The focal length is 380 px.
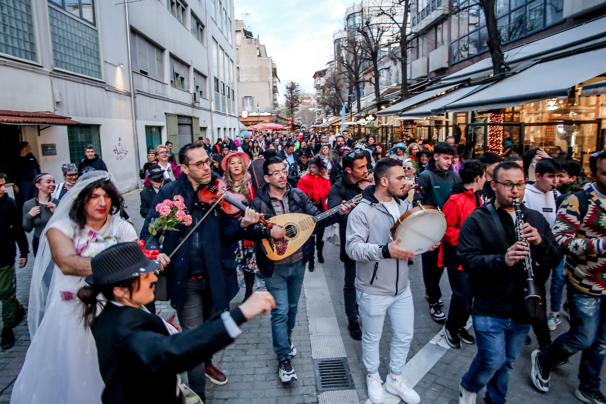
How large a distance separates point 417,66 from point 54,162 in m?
24.3

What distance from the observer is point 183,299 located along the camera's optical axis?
320cm

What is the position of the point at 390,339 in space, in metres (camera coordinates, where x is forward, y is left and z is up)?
(4.40, -0.99, -1.56)

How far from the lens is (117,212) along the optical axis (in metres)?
3.20

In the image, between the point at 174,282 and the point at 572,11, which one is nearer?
the point at 174,282

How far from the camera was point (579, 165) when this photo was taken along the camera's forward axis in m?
5.45

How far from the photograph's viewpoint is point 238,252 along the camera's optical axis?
14.0ft

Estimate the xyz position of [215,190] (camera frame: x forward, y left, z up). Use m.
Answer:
(3.37, 0.77, 0.10)

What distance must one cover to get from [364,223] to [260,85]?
2677 inches

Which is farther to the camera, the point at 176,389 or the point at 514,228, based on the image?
the point at 514,228

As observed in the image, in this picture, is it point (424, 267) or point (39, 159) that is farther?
point (39, 159)

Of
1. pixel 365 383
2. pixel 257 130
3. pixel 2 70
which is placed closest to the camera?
pixel 365 383

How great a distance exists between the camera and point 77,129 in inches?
462

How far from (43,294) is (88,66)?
11311 millimetres

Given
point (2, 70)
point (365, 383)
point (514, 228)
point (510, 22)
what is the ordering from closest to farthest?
point (514, 228) < point (365, 383) < point (2, 70) < point (510, 22)

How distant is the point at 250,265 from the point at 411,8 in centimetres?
3038

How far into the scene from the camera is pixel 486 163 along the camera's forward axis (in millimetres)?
4736

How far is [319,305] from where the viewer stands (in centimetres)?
533

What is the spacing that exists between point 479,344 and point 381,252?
3.37 feet

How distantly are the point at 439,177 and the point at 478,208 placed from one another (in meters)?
2.33

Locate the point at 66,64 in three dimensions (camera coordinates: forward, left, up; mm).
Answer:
(10940, 6805, 3971)

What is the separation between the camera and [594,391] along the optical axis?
326 cm

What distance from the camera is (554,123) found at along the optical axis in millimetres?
8253
